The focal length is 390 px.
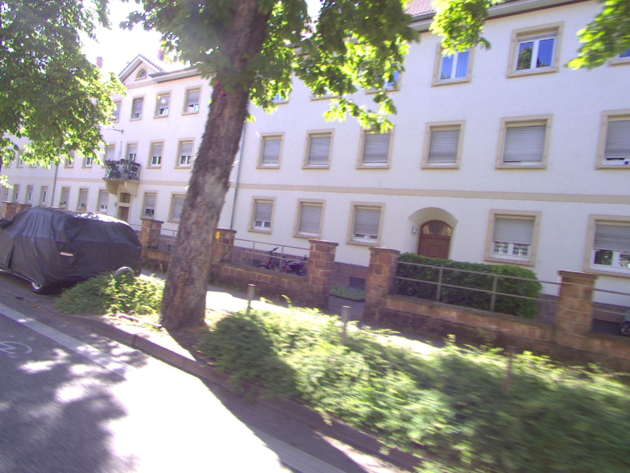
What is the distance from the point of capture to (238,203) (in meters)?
19.5

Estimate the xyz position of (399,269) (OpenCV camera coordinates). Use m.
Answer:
(1.98, 0.74, 9.09)

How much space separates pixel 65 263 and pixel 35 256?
95 centimetres

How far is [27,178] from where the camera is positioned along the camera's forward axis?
33169mm

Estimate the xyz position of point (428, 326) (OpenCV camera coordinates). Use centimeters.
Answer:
(232, 178, 794)

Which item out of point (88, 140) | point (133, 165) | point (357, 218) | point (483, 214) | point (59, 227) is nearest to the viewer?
point (59, 227)

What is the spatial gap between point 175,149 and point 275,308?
16.9m

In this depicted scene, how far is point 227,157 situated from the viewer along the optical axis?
5868 millimetres

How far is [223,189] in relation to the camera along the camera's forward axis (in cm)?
599

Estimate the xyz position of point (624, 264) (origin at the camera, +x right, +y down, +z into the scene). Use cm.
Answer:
(900, 78, 1146)

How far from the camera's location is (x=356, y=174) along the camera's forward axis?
16132mm

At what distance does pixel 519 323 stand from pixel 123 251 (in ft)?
25.6

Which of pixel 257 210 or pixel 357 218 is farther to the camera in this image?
pixel 257 210

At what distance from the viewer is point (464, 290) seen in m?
8.33

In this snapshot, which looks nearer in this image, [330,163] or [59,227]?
[59,227]

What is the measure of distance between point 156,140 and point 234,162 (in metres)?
19.9

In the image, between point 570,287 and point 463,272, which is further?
point 463,272

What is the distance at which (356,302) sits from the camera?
11773 millimetres

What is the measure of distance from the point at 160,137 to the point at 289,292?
58.0 ft

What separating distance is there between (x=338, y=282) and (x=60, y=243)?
420 inches

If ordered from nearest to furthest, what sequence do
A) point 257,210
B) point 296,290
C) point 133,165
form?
point 296,290, point 257,210, point 133,165

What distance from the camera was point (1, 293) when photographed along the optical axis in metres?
7.43

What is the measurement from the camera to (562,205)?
39.9ft
